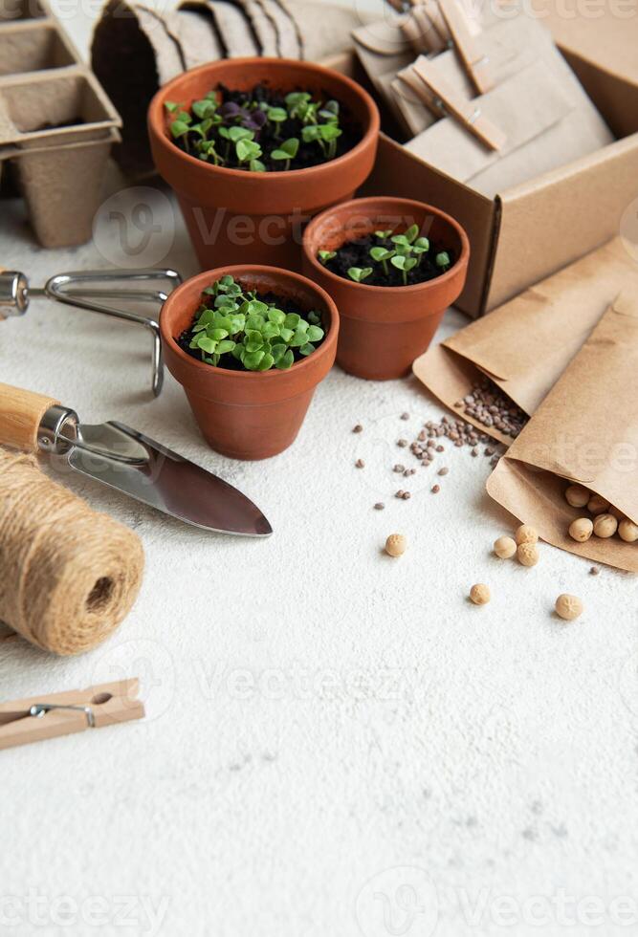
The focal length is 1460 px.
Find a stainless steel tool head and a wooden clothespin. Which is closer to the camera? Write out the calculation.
Stainless steel tool head: pixel (165, 480), depth ≈ 67.5 cm
Wooden clothespin: pixel (455, 104), depth ≈ 77.8 cm
Compare the depths: 67.5 < 77.8
Answer: stainless steel tool head
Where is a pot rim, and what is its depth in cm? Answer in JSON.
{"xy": [271, 174], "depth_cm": 71.8}
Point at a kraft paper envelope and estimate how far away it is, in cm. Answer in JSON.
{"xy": [520, 124], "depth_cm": 78.7}
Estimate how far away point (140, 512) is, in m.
0.680
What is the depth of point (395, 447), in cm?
71.9
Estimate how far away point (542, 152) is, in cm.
79.3
